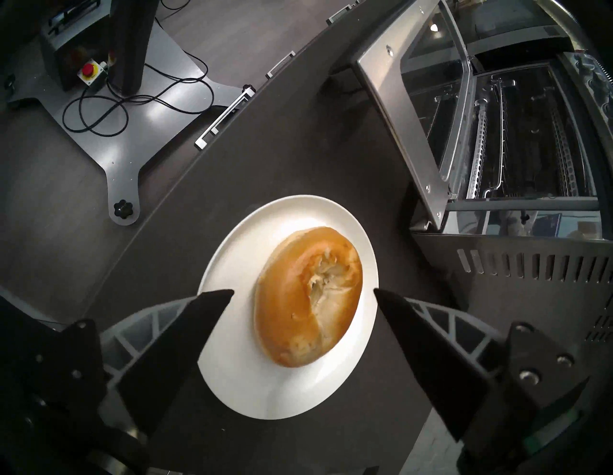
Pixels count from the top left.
true distance the white plate located at x=232, y=265 to the surface at x=345, y=370	154mm
camera-to-white plate located at x=232, y=265 distance	159mm
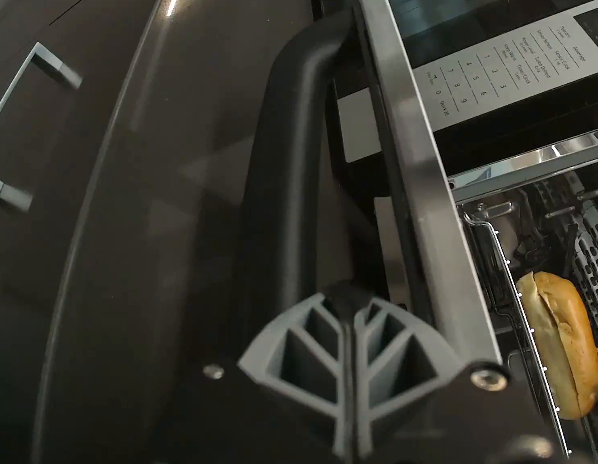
true distance the surface at x=131, y=150 to the surface at x=440, y=22	350mm
camera-to-surface at x=43, y=147 distance	207mm
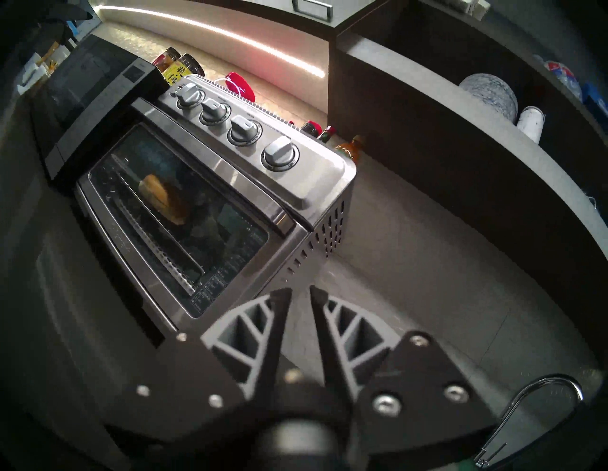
true distance the surface at x=209, y=286 to the bagel located at x=164, y=197	171mm
camera-to-surface at x=260, y=80 distance	833mm
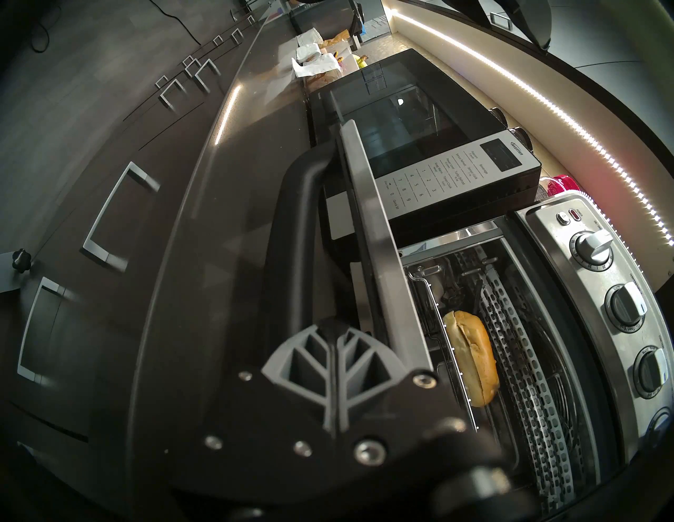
true distance the surface at x=258, y=411 to the surface at x=500, y=225	334mm
camera-to-surface at x=258, y=411 distance	61mm
